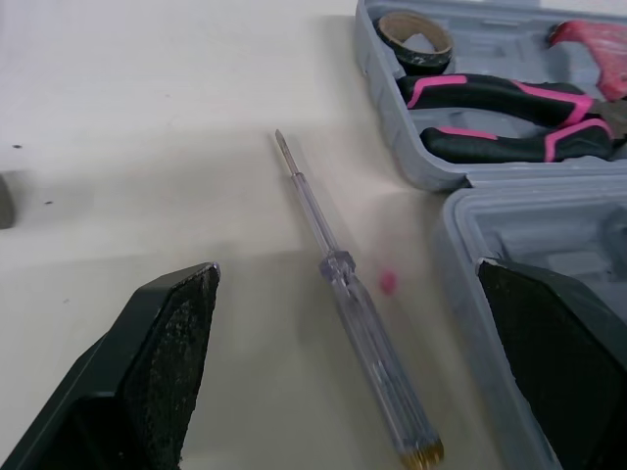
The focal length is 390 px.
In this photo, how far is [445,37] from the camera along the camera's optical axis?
0.605ft

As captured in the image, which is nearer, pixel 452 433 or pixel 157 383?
pixel 157 383

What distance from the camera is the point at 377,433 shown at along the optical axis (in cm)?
10.8

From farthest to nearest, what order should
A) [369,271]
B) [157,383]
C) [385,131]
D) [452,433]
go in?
[385,131] > [369,271] > [452,433] > [157,383]

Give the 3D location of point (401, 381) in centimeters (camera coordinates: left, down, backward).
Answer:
(-2.5, 4.3, -11.4)

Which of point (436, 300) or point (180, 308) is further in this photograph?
point (436, 300)

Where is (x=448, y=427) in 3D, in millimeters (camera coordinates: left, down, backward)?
(-38, 55, -111)

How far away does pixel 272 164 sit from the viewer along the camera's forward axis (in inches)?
5.85

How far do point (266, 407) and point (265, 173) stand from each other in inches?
3.21

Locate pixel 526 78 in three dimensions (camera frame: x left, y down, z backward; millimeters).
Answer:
(-112, -84, -202)

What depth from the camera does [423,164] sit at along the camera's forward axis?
0.14 m

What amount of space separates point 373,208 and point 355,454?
82 millimetres

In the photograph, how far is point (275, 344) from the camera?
0.12 meters

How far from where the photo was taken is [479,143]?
14.9 centimetres

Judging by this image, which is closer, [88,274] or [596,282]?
[88,274]

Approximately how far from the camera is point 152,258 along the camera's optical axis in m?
0.12

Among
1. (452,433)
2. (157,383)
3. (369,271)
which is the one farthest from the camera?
(369,271)

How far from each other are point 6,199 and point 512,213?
0.568 ft

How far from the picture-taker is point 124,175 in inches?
5.37

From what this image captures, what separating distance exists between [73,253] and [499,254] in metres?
0.15

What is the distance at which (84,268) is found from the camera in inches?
4.66

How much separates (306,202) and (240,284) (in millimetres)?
39

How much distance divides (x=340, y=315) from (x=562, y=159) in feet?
0.40
